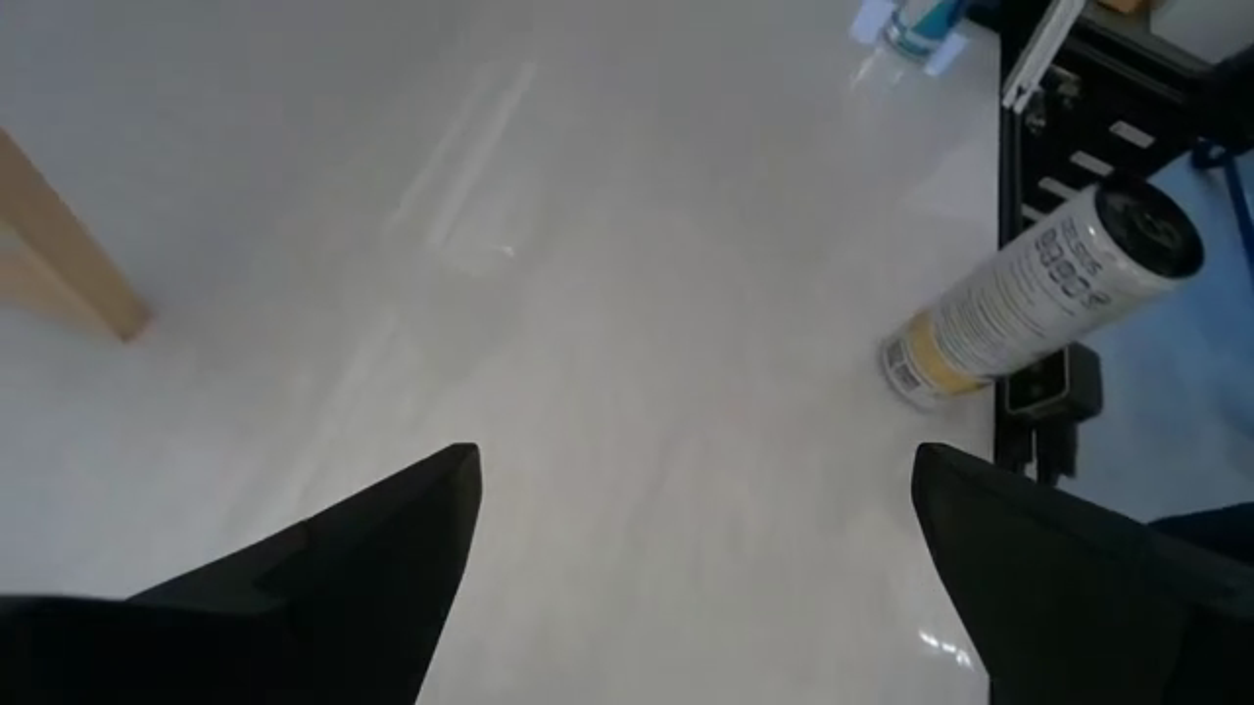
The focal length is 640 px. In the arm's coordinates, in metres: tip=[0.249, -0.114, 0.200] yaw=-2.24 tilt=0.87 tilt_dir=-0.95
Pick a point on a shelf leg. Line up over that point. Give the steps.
Shelf leg: pixel (57, 255)
Where the gripper would land: (515, 605)
Gap right in the image ≈ -0.188 m
Gap up in the image ≈ 0.109 m
Image right, in the arm's axes = (cos(yaw), sin(yaw)) = (cos(-2.24), sin(-2.24)) = (-0.620, -0.784)
Image up, in the arm's axes = (-sin(yaw), cos(yaw)) = (0.784, -0.620)
Move = gap right × image right + gap up × image up = -0.188 × (-0.620, -0.784) + 0.109 × (0.784, -0.620) = (0.202, 0.080) m
Target = tip + move = (0.249, -0.114) + (0.202, 0.080) = (0.451, -0.034) m
Length of the move = √(0.202² + 0.080²) = 0.217 m
Lined up before the move (within 0.02 m)? 0.217 ≥ 0.02, so no
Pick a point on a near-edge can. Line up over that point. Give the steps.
Near-edge can: pixel (1029, 294)
Where the gripper would land: (515, 605)
Gap right in the image ≈ 0.213 m
Gap up in the image ≈ 0.131 m
Image right, in the arm's axes = (cos(yaw), sin(yaw)) = (cos(-2.24), sin(-2.24)) = (-0.620, -0.784)
Image up, in the arm's axes = (-sin(yaw), cos(yaw)) = (0.784, -0.620)
Move = gap right × image right + gap up × image up = 0.213 × (-0.620, -0.784) + 0.131 × (0.784, -0.620) = (-0.029, -0.248) m
Target = tip + move = (0.249, -0.114) + (-0.029, -0.248) = (0.220, -0.362) m
Length of the move = √((-0.029)² + (-0.248)²) = 0.250 m
Lined up before the move (within 0.02 m)? 0.250 ≥ 0.02, so no
